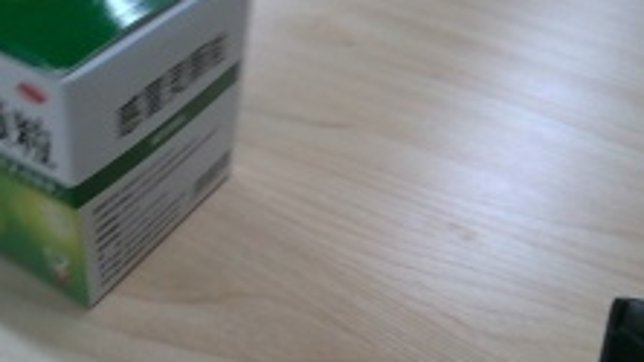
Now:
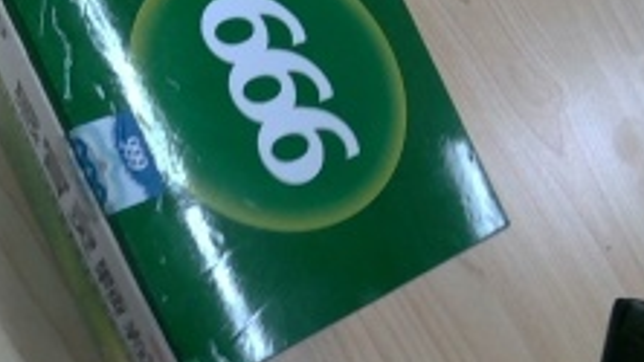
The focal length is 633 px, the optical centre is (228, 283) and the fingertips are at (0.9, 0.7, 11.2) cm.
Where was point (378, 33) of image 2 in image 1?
out of view
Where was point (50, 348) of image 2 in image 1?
[15, 305]
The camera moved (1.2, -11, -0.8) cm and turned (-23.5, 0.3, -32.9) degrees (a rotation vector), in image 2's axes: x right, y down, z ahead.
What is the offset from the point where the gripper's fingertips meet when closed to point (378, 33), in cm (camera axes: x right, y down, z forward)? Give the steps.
Match in image 1: out of view, so can't triangulate
Depth by eye ≈ 12.0 cm
Right of the camera = (x - centre x) * depth / focal length = (378 - 228) * 12.0 / 633 = 2.8 cm
Down from the camera = (y - centre y) * depth / focal length = (33 - 283) * 12.0 / 633 = -4.7 cm
Offset = (right, down, depth) - fingertips = (2.8, -4.7, 12.0) - (0.9, 0.7, 11.2) = (1.9, -5.4, 0.8) cm
If I closed now, would that point be between the fingertips? no
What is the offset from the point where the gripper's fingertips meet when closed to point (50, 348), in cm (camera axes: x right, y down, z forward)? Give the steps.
Match in image 1: (15, 305)
Lens distortion: small
With the camera's turn undone = (15, 305) rotated by (23.5, -0.3, 32.9) degrees = (91, -92)
Disparity in y = -92 - 348 = -440 px
Pixels from centre = -92 - 283 = -375 px
Depth = (focal length * move down - pixels from centre * move ahead) / disparity = (633 * (-11) - (-375) * (-0.8)) / (-440) = (-6963 - 300) / (-440) = -7263 / (-440) = 16.5 cm
Right of the camera = (x - centre x) * depth / focal length = (50 - 228) * 16.5 / 633 = -4.6 cm
Down from the camera = (y - centre y) * depth / focal length = (348 - 283) * 16.5 / 633 = 1.7 cm
Offset = (right, down, depth) - fingertips = (-4.6, 1.7, 16.5) - (0.9, 0.7, 11.2) = (-5.5, 1.0, 5.3) cm
If I closed now, would that point be between the fingertips? no
